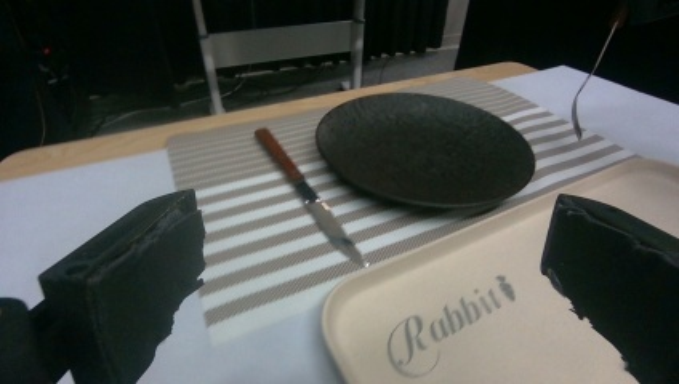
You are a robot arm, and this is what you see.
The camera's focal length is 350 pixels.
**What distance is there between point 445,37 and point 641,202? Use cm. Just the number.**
273.1

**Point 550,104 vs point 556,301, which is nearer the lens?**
point 556,301

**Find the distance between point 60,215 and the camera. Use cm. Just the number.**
27.8

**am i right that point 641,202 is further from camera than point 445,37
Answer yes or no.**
no

